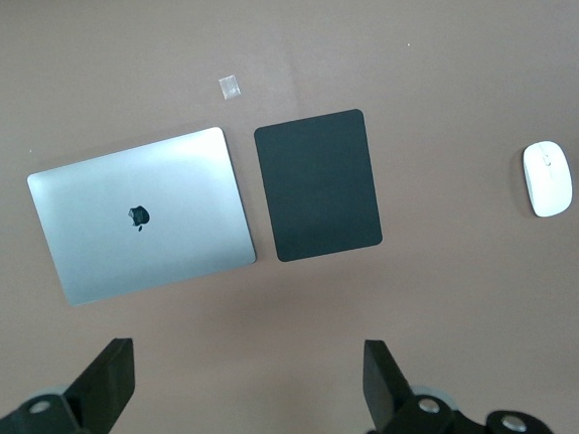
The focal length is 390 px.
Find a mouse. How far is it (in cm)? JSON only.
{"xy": [549, 182], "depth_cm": 56.3}
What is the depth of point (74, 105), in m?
0.572
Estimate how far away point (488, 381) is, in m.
0.629
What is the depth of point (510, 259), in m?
0.602
